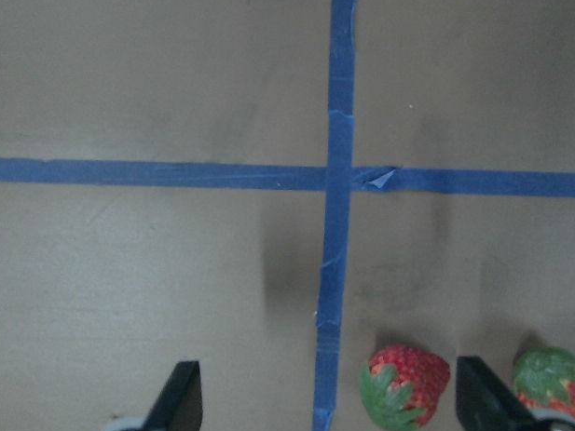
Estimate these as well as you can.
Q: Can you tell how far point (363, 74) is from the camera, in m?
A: 0.167 metres
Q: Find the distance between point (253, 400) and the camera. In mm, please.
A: 191 millimetres
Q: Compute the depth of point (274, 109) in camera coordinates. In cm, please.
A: 17.0 centimetres
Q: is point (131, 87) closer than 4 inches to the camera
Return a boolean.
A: False
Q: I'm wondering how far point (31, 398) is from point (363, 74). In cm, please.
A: 19.9 centimetres
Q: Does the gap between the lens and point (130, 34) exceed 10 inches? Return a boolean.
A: False
